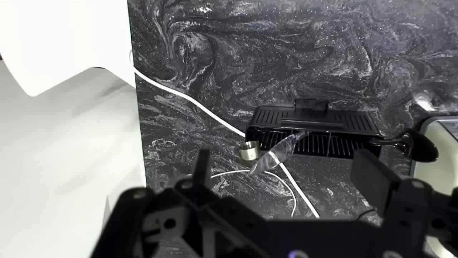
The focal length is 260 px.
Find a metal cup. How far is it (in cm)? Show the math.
Position in the image: (249, 150)
Edges: (249, 141), (250, 160)
Size in pixels = sqrt((250 - 249)^2 + (160 - 141)^2) = 19 px
Actual size: about 3.6 cm
Depth = focal length * actual size / size in pixels = 260 * 3.6 / 19 = 49.3 cm
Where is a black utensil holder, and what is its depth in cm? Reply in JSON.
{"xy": [314, 118], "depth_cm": 54.1}
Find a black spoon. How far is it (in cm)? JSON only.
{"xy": [422, 146], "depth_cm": 43.1}
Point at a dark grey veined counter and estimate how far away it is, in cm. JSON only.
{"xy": [250, 53], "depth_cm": 58.4}
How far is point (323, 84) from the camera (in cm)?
57.6
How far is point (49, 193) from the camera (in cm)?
64.0
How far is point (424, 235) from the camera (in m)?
0.082
